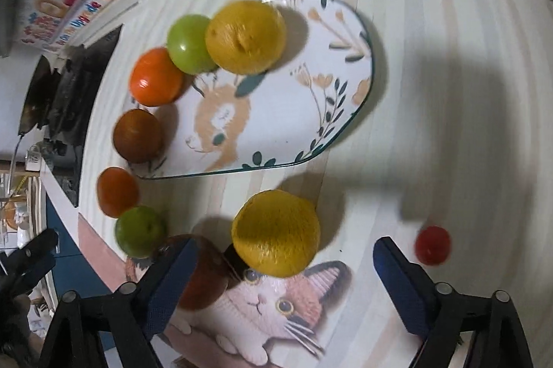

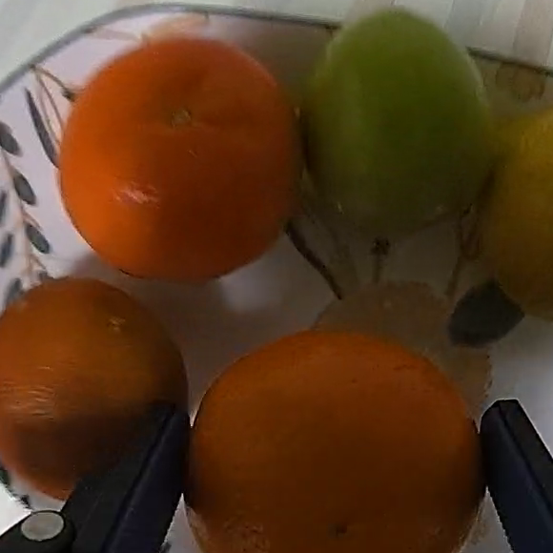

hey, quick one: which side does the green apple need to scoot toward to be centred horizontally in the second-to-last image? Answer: right
